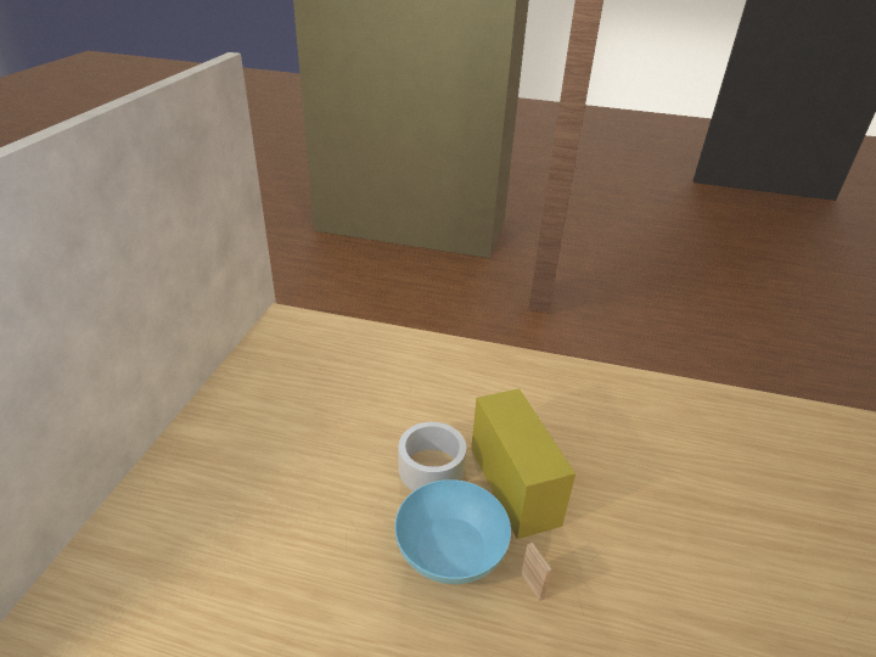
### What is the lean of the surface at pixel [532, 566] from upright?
Roughly 0 degrees.

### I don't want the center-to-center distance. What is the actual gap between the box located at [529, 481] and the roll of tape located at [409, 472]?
Roughly 21 mm.

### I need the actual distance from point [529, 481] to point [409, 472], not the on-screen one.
Roughly 179 mm.

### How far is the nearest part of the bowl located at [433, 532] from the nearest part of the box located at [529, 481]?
Roughly 14 mm.

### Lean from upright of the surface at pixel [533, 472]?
Roughly 90 degrees.

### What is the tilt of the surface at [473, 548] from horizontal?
Roughly 0 degrees.

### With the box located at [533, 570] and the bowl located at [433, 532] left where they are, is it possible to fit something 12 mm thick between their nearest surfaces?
Yes.

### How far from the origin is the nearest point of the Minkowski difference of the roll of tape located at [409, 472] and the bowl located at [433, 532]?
Roughly 12 mm.

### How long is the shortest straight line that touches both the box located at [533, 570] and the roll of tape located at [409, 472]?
Roughly 151 mm.

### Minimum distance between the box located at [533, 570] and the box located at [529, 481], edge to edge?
Roughly 46 mm.

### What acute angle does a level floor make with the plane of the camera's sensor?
Roughly 54 degrees.

